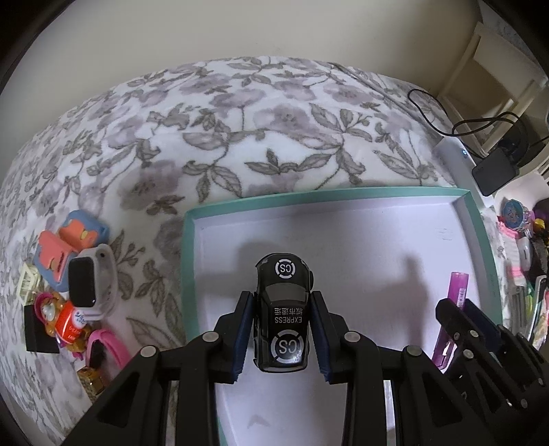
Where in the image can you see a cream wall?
(240, 31)

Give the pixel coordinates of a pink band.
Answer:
[109, 345]

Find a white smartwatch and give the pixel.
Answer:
[91,281]

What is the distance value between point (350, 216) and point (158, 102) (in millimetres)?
296

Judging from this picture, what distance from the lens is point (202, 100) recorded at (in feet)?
0.708

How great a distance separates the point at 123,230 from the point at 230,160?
0.121 m

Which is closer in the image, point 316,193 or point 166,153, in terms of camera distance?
point 316,193

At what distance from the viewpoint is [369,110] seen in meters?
0.229

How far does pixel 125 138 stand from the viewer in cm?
19.1

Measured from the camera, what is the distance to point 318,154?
7.58 inches

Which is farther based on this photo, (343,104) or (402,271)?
(343,104)

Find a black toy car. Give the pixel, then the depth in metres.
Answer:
[282,315], 0.102 metres

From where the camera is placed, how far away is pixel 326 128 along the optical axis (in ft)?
0.676

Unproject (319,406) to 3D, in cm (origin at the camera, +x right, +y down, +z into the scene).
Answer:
(3.1, 12.4, 12.1)

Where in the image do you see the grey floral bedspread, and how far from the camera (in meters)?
[213,130], 0.196 meters

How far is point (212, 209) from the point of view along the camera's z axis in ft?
0.453

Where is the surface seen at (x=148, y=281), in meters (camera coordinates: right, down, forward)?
(-0.105, 0.032, 0.146)

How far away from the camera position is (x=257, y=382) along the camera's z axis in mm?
126

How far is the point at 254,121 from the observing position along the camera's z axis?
20.3cm

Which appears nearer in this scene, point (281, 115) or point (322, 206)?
point (322, 206)

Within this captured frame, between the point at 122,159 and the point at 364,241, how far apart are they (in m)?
0.268

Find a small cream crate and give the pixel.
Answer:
(29, 282)

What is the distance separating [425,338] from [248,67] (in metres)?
0.423
